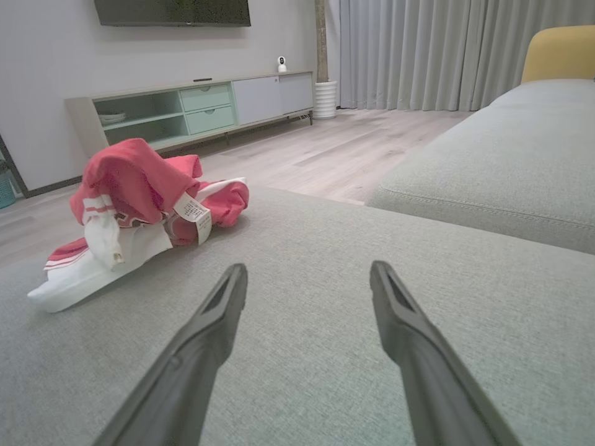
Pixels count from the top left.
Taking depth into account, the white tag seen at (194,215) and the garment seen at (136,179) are 9.2 centimetres apart.
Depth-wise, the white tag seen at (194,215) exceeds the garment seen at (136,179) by 8.8 centimetres.
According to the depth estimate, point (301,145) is 243.4 centimetres from the camera.
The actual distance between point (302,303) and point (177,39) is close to 267.0 centimetres.
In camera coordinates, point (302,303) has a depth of 22.5 centimetres.
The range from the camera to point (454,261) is 25.9 centimetres.
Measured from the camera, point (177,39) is 232.3 centimetres away.
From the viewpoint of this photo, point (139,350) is 20.6 centimetres away.
